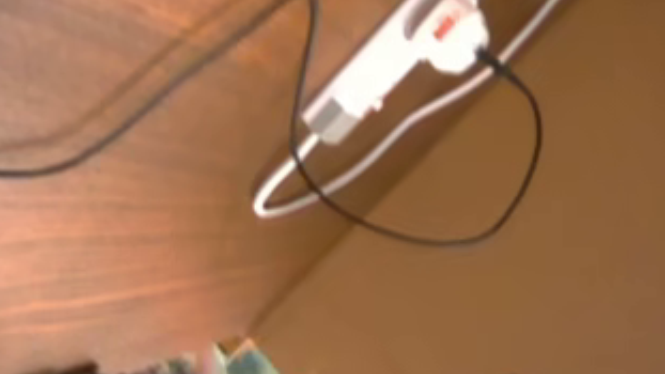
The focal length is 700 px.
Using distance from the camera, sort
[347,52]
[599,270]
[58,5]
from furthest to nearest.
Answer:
[599,270]
[347,52]
[58,5]

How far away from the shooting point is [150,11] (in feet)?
1.047

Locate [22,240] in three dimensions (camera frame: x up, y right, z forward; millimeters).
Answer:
(-31, -179, 393)

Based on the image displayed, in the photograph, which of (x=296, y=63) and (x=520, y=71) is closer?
(x=296, y=63)

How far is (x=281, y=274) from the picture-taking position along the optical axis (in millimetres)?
889

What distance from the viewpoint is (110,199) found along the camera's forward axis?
42.8 cm

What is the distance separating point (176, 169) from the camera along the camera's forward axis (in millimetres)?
461

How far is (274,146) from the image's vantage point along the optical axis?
54.7cm

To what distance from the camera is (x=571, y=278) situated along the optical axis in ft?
2.839

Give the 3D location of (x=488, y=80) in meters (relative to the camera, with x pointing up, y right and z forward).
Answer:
(0.133, 0.192, 0.864)

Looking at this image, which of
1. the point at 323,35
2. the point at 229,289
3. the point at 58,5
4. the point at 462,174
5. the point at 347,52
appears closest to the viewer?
the point at 58,5

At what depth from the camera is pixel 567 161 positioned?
0.868m

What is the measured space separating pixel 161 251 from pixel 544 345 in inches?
21.14

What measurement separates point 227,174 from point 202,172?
0.118ft

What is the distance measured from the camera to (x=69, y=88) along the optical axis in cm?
32.0

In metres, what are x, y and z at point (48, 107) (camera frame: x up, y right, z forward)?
(0.037, -0.134, 0.321)

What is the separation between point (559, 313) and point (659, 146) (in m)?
0.234

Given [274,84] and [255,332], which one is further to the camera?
[255,332]

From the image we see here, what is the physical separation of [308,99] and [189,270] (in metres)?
0.212

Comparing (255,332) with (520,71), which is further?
(255,332)

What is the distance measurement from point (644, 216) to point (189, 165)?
1.955 ft

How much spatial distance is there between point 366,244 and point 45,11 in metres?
0.725

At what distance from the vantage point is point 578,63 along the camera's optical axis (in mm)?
865
